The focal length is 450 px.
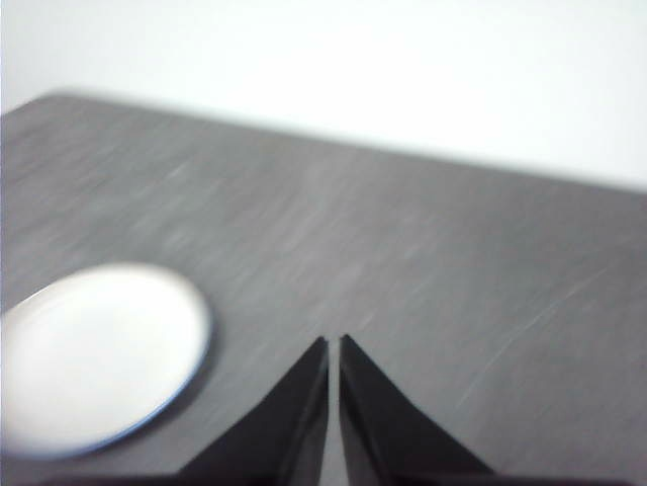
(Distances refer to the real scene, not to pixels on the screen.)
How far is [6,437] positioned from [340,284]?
36.5cm

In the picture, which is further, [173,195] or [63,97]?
[63,97]

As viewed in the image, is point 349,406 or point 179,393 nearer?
point 349,406

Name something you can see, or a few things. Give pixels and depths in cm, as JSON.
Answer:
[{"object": "white plate", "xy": [96, 354], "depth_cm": 46.5}]

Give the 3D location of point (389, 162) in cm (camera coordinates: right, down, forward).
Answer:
(10.2, -13.8, 79.6)

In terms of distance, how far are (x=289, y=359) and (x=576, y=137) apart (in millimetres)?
576

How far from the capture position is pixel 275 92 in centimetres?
84.0

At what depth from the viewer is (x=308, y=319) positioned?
1.723 ft

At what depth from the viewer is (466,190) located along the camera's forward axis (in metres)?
0.738

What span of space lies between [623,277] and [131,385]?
600 millimetres

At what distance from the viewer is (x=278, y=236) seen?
2.089ft

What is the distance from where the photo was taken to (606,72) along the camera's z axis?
2.151 feet

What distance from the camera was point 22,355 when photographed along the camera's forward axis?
1.502 ft

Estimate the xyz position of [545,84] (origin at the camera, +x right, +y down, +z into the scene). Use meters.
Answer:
(0.322, -0.237, 0.691)

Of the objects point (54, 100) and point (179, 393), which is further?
point (54, 100)

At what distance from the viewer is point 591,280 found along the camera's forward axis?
59.0cm

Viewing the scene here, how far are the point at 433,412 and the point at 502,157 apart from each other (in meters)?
0.502

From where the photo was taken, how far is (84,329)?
0.488 metres
